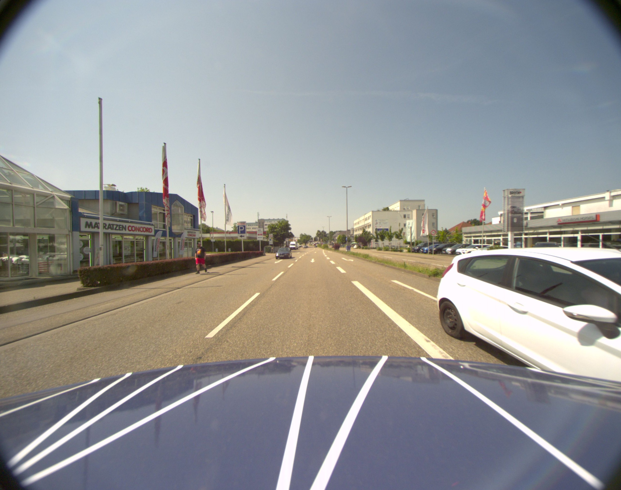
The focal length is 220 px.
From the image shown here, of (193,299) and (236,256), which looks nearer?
(193,299)

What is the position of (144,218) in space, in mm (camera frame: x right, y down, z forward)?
(-14951, -2556, 19444)

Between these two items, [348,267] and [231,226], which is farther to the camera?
[231,226]

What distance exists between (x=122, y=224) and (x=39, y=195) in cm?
527

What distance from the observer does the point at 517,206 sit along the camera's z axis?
19.0 metres

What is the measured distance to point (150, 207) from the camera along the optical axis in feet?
65.8

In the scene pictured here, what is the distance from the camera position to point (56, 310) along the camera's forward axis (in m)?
5.94

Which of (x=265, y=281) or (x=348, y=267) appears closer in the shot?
(x=265, y=281)

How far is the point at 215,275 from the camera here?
12.7 metres

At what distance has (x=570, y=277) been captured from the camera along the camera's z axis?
2.10 metres

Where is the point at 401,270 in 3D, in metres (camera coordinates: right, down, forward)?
(4.97, 1.25, 12.05)

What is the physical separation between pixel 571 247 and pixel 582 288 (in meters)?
36.9

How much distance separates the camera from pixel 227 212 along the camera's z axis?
20.0 metres

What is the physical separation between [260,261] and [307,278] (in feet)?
44.5

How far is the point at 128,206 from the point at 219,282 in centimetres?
1620

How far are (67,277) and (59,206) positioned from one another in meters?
3.97

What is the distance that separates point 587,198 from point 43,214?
4823 centimetres

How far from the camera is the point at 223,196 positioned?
1977cm

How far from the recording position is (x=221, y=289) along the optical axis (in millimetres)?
8743

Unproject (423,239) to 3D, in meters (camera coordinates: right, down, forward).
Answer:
(40.77, -3.02, 79.35)

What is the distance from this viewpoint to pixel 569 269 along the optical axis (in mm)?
2251

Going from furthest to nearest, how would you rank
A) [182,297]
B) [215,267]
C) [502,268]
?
[215,267] > [182,297] > [502,268]

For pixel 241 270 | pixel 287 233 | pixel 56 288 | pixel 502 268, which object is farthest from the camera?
pixel 287 233
